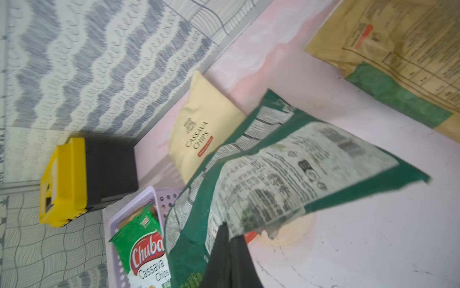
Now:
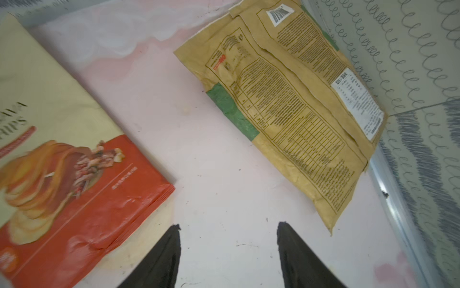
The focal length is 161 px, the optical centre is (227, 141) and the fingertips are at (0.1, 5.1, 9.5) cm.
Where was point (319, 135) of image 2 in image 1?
out of view
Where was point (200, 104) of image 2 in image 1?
[338, 94]
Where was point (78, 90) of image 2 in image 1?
[231, 107]
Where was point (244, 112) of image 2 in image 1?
[415, 89]
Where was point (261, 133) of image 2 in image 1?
[456, 114]
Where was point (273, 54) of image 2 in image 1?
out of view
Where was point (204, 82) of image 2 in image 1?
[342, 68]
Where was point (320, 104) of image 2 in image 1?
out of view
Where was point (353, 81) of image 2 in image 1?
out of view
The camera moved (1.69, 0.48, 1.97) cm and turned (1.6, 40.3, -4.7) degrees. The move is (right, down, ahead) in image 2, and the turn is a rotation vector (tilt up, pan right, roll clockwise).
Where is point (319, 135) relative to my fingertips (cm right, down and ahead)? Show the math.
In image 1: out of view, so can't triangulate
Depth by eye ≈ 20.8 cm
Right of the camera = (x − centre x) × depth / focal length = (319 − 227) × 20.8 / 161 = 11.9 cm
Down from the camera = (y − centre y) × depth / focal length = (135 − 141) × 20.8 / 161 = -0.8 cm
From the fingertips = (right, down, depth) − fingertips = (11.9, -0.8, 20.8) − (0.1, 5.1, 9.5) = (11.8, -5.9, 11.3) cm
Between the fingers? no
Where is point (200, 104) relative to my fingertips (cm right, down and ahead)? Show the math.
In image 1: (338, 94)
Lens distortion: small
Without the rotation = (338, 94) rotated by (-1.6, -40.3, 4.7) degrees = (213, 110)
Disparity in x = 213 − 200 = 13 px
Pixels from centre = 213 − 227 = -14 px
Depth = (focal length × move right − pixels from centre × move ahead) / disparity = (161 × 1.69 − (-14) × 1.97) / 13 = (272.09 − (-27.58)) / 13 = 299.67 / 13 = 23.1 cm
Right of the camera ≈ -3.8 cm
Down from the camera ≈ -4.9 cm
From the fingertips = (right, down, depth) − fingertips = (-3.8, -4.9, 23.1) − (0.1, 5.1, 9.5) = (-3.9, -10.0, 13.6) cm
Between the fingers? no
